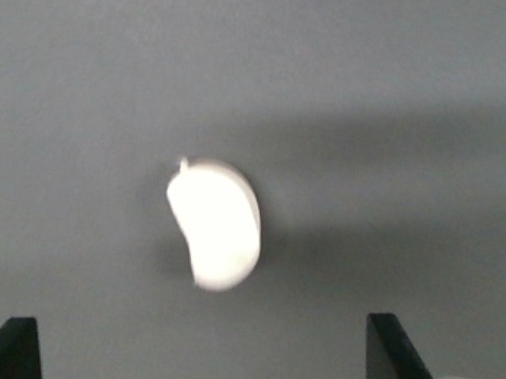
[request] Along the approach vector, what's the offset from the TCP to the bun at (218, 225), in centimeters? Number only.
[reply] 13.1
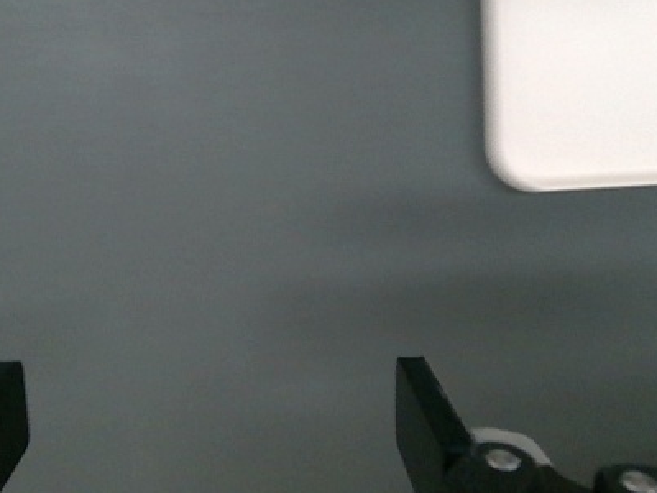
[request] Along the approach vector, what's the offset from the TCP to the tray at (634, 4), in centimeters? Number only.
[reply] 26.8
